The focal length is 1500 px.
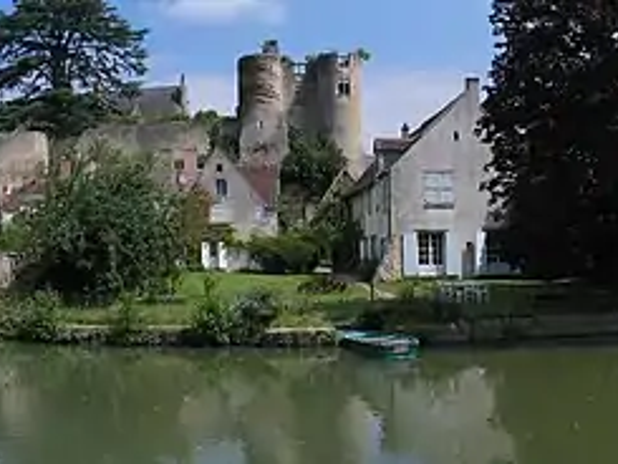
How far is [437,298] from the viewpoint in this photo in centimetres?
3133

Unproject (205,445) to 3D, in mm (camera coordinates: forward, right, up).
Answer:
(17256, -1194, -2457)

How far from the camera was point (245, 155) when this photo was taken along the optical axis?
63799 mm

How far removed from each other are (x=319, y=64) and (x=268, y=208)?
1475 cm

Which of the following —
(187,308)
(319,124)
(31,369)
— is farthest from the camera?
(319,124)

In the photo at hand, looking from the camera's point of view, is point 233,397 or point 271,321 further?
point 271,321

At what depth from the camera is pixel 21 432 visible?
1796 cm

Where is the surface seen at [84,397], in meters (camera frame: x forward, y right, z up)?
(22.03, -3.32, -2.44)

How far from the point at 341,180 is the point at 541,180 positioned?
78.1 ft

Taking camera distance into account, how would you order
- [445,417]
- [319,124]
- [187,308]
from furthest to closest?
[319,124] > [187,308] > [445,417]

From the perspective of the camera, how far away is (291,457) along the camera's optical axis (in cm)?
1622

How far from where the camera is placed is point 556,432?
694 inches

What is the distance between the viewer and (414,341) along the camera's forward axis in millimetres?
28284

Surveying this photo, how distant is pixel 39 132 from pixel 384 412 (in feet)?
154

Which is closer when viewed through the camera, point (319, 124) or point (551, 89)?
point (551, 89)

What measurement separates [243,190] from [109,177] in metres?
18.9

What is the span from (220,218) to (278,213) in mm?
2635

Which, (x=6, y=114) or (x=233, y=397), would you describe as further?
(x=6, y=114)

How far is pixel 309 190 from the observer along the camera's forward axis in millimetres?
60426

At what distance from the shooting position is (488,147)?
140 feet

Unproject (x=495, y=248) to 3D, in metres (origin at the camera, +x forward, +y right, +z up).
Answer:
(34.99, 4.30, -0.38)

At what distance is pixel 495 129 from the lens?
33.6 m

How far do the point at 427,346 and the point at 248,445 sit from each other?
12465 mm
